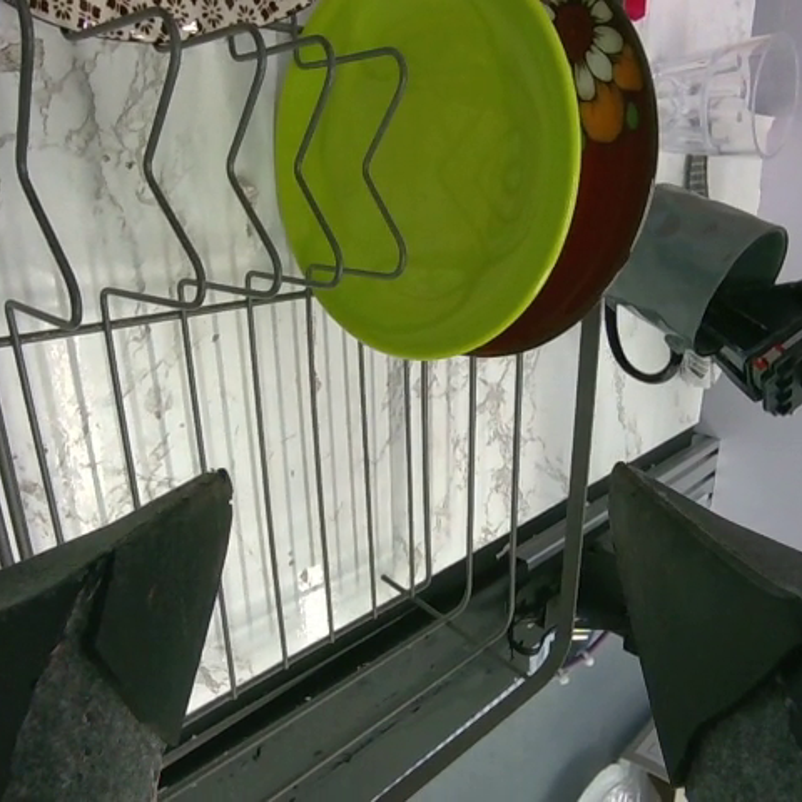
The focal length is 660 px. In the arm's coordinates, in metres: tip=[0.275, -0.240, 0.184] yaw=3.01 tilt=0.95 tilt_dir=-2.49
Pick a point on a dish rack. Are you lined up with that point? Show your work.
Dish rack: pixel (76, 393)
Spot straight below the gripper: (123, 370)
Gap right in the picture ≈ -0.019 m
Gap up in the picture ≈ -0.006 m
Picture right, in the arm's axes = (cos(yaw), sin(yaw)) = (cos(3.01), sin(3.01)) = (-0.991, 0.131)
Picture up, in the arm's axes = (-sin(yaw), cos(yaw)) = (-0.131, -0.991)
Move = gap right · picture right + gap up · picture up = -0.019 · (-0.991, 0.131) + (-0.006) · (-0.131, -0.991) = (0.020, 0.003) m
Goal = tip + move = (0.275, -0.240) + (0.020, 0.003) = (0.295, -0.237) m
Length of the move = √(0.020² + 0.003²) = 0.02022 m
Lined up (within 0.02 m)? 0.02022 ≥ 0.02, so no
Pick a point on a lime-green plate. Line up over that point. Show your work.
Lime-green plate: pixel (477, 157)
Spot straight below the gripper: (123, 370)
Gap right in the picture ≈ 0.095 m
Gap up in the picture ≈ 0.081 m
Picture right, in the arm's axes = (cos(yaw), sin(yaw)) = (cos(3.01), sin(3.01)) = (-0.991, 0.131)
Picture up, in the arm's axes = (-sin(yaw), cos(yaw)) = (-0.131, -0.991)
Move = gap right · picture right + gap up · picture up = 0.095 · (-0.991, 0.131) + 0.081 · (-0.131, -0.991) = (-0.105, -0.068) m
Goal = tip + move = (0.275, -0.240) + (-0.105, -0.068) = (0.170, -0.308) m
Length of the move = √((-0.105)² + (-0.068)²) = 0.125 m
Lined up before the move (within 0.02 m)? 0.125 ≥ 0.02, so no
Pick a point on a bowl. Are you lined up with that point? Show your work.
Bowl: pixel (595, 32)
Spot straight below the gripper: (123, 370)
Gap right in the picture ≈ 0.125 m
Gap up in the picture ≈ 0.123 m
Picture right, in the arm's axes = (cos(yaw), sin(yaw)) = (cos(3.01), sin(3.01)) = (-0.991, 0.131)
Picture up, in the arm's axes = (-sin(yaw), cos(yaw)) = (-0.131, -0.991)
Move = gap right · picture right + gap up · picture up = 0.125 · (-0.991, 0.131) + 0.123 · (-0.131, -0.991) = (-0.140, -0.106) m
Goal = tip + move = (0.275, -0.240) + (-0.140, -0.106) = (0.135, -0.346) m
Length of the move = √((-0.140)² + (-0.106)²) = 0.176 m
Lined up (within 0.02 m)? 0.176 ≥ 0.02, so no
